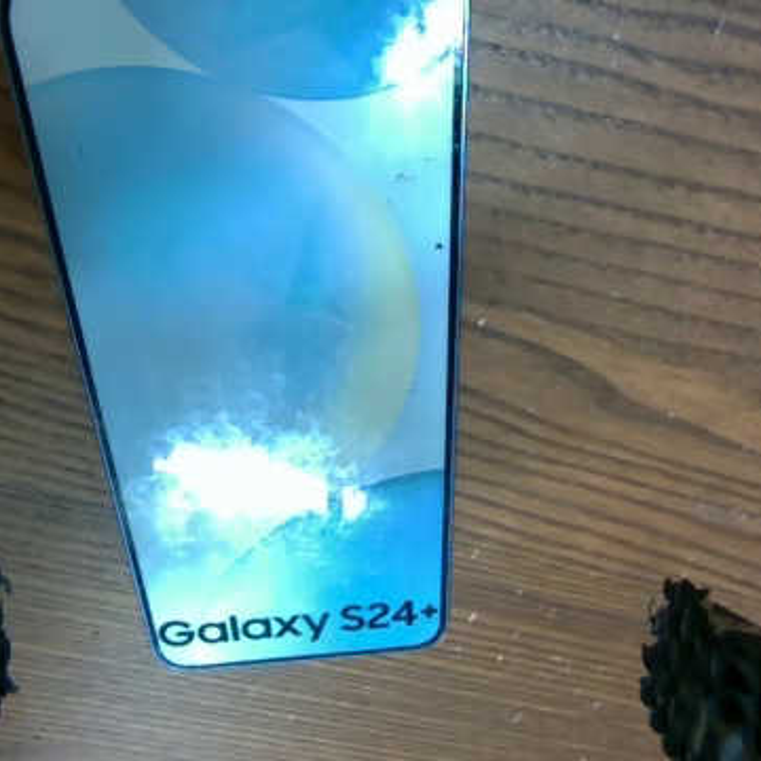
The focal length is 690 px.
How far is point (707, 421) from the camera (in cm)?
16.4
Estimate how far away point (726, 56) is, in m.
0.13
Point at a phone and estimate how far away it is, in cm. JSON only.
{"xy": [244, 123], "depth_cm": 11.6}
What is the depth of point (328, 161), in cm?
12.0
